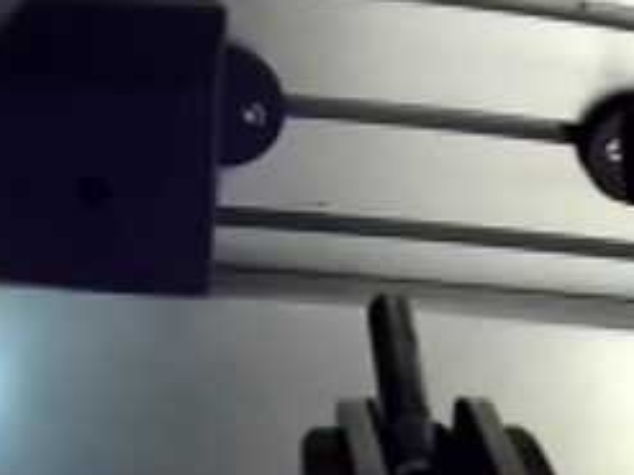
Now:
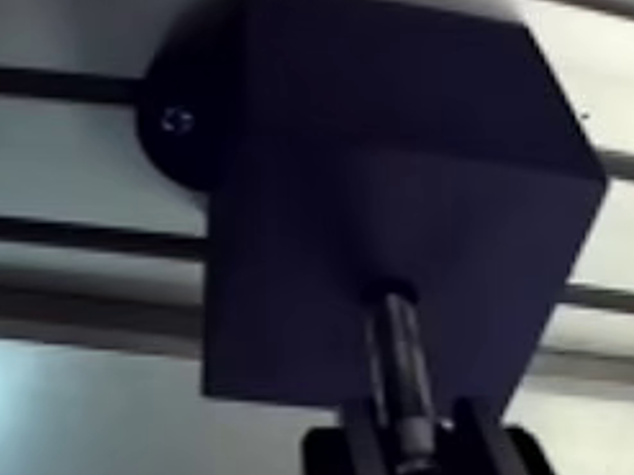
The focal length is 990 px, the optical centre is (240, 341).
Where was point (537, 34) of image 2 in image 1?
[231, 13]
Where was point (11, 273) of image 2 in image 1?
out of view
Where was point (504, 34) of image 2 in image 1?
[199, 16]
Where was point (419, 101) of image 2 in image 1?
[107, 60]
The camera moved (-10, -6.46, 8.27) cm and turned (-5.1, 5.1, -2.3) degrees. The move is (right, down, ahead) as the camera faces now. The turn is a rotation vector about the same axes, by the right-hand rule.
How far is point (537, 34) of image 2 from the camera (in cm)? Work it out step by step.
Same point in image 1: (231, 13)
Lens distortion: too large to triangulate
Estimated depth ≈ 23.7 cm
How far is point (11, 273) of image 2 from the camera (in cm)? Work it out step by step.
Same point in image 1: out of view, so can't triangulate
Estimated depth ≈ 29.5 cm
